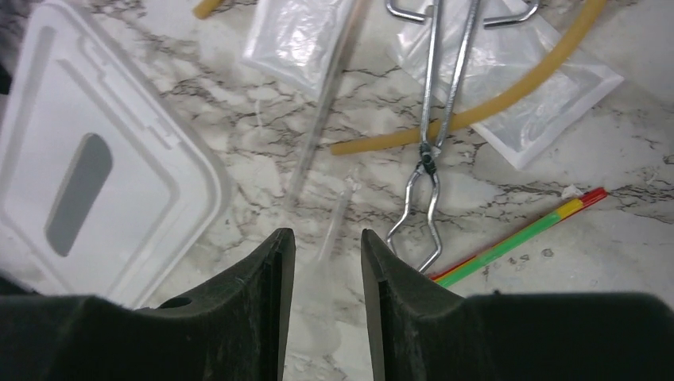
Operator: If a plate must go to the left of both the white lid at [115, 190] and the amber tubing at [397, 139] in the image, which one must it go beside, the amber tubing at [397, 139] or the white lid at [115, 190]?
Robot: the white lid
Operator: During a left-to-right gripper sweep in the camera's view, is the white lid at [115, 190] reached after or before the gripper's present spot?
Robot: before
